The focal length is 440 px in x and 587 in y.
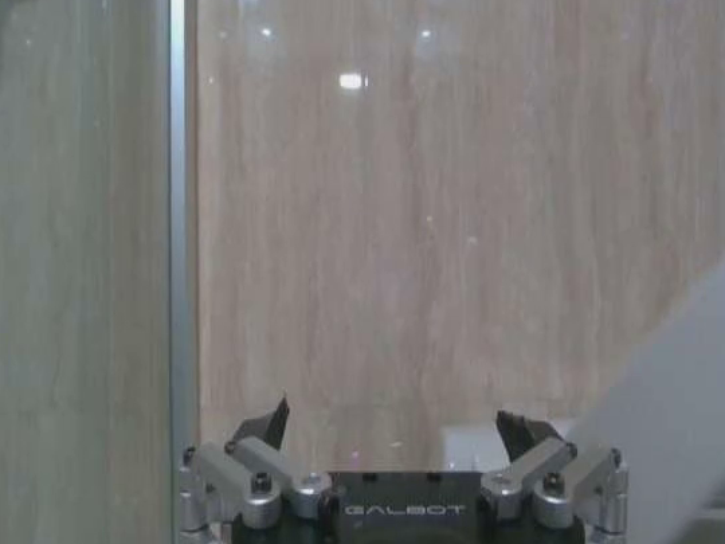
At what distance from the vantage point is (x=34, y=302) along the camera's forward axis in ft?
2.09

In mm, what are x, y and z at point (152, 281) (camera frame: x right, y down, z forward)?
(-280, 10, 586)

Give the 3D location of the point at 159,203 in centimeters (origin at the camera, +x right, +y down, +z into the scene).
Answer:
(-27.3, -6.8, 59.3)

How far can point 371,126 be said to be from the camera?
2.169 feet

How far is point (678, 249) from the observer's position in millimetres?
630

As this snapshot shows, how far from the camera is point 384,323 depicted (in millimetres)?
630

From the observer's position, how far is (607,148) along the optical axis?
0.65m

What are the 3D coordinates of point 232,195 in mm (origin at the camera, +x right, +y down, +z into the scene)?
(-193, -84, 654)

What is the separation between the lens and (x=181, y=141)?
0.62 metres

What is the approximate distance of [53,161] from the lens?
669 millimetres

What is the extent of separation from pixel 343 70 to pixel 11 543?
2.196 feet

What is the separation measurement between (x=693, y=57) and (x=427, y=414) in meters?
0.59

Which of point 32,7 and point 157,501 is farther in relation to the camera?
point 32,7

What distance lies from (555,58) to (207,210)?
1.832 feet

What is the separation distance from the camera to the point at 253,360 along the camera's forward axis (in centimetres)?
62.9

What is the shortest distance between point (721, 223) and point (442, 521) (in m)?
0.74

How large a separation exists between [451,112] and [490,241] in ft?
0.52

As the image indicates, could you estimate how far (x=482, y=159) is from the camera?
2.142ft

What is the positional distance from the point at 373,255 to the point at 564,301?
0.29 metres
